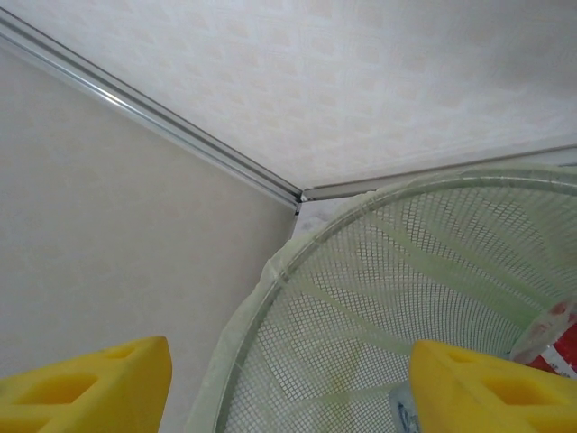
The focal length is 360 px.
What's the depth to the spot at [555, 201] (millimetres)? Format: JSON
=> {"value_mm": 133}
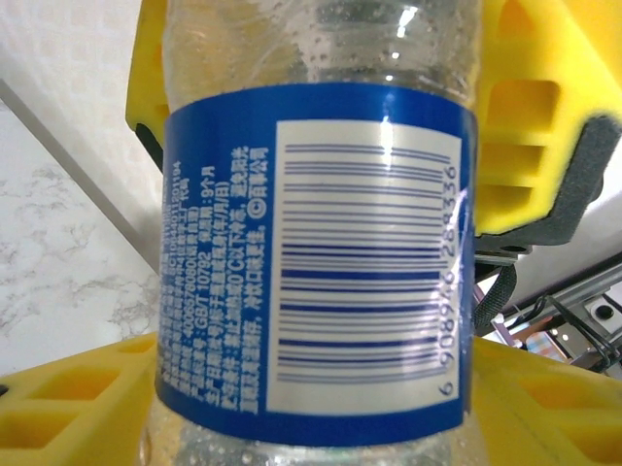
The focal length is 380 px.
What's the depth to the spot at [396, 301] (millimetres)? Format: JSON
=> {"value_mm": 51}
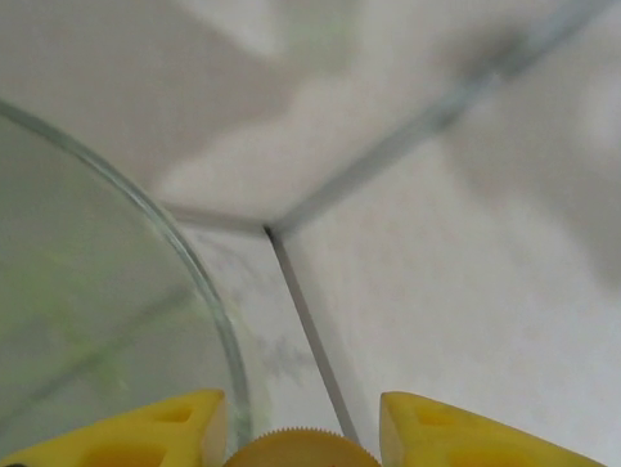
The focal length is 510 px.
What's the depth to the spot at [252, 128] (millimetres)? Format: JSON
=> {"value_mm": 661}
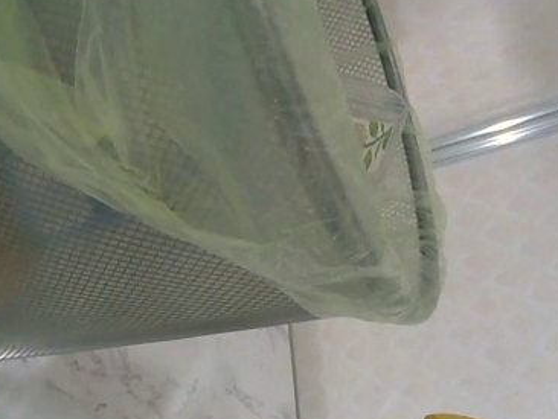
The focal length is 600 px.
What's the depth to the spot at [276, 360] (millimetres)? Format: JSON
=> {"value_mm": 811}
